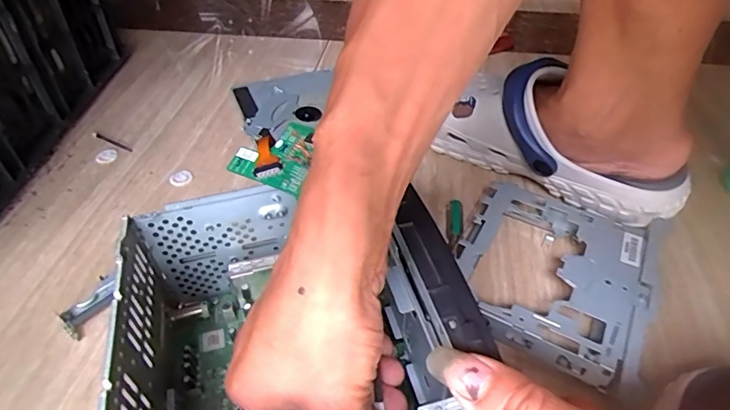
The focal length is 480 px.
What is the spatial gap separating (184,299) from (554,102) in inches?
12.78

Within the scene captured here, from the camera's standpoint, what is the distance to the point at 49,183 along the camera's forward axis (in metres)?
0.47

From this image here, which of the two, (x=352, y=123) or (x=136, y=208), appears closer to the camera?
(x=352, y=123)

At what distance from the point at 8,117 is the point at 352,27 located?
0.45 metres

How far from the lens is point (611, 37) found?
31.0 centimetres

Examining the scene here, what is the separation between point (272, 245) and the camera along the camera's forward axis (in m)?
0.34

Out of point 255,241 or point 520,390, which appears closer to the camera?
point 520,390

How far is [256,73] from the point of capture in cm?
64.1

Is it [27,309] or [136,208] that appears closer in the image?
[27,309]

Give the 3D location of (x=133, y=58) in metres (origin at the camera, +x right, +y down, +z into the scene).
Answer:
(-0.316, -0.199, 0.655)

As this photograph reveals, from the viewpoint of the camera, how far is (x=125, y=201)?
0.45 meters

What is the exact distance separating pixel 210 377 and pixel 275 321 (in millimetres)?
130

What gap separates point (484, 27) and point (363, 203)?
0.10 meters

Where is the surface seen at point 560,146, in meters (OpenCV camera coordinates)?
(0.165, -0.049, 0.411)

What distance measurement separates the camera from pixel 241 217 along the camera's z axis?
1.052 feet

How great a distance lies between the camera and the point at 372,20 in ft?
0.70

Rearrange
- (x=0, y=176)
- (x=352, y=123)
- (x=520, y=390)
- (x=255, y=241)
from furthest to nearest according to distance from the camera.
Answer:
1. (x=0, y=176)
2. (x=255, y=241)
3. (x=352, y=123)
4. (x=520, y=390)

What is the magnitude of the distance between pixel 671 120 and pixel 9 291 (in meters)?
0.52

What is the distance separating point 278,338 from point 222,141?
35.0cm

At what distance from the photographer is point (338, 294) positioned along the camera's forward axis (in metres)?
0.20

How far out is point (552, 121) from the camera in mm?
398

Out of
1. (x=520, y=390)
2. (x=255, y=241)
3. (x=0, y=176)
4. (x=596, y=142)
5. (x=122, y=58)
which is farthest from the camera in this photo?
(x=122, y=58)

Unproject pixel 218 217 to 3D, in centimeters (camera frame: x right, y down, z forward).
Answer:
(-9.6, 0.8, 31.5)
